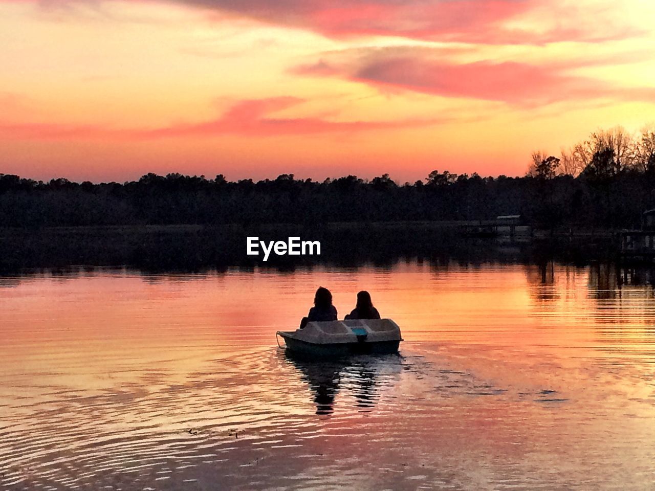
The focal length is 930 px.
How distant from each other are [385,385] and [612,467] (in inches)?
273

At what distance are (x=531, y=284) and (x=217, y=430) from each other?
3825 cm

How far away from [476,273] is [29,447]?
47.7m

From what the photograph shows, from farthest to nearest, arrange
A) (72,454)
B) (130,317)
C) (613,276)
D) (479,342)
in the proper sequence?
(613,276) > (130,317) > (479,342) > (72,454)

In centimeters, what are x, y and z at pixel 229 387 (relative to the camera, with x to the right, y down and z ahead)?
(-204, 296, 1933)

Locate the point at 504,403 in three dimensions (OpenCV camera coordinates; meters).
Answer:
(3.23, 2.88, 16.88)

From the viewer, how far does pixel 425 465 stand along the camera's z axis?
1281 cm

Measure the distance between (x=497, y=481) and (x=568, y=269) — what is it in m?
53.1

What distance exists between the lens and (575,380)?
1941 centimetres

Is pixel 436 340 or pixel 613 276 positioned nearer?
pixel 436 340

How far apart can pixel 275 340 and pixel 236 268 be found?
4321cm

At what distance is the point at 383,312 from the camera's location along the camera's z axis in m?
37.3

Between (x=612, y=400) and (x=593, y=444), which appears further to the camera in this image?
(x=612, y=400)

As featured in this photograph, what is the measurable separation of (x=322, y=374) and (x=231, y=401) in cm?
360

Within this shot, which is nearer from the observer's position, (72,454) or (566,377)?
(72,454)

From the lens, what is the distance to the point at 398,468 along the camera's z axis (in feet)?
41.7

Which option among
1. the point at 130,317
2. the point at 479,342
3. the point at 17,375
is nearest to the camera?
the point at 17,375

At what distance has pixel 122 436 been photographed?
1487cm

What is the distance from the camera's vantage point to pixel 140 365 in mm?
23109

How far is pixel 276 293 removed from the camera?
4681 cm

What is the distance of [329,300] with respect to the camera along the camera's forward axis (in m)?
24.4

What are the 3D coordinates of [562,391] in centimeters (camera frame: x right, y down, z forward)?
(458, 285, 1806)

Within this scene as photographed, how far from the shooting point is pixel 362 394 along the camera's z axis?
18.2 m
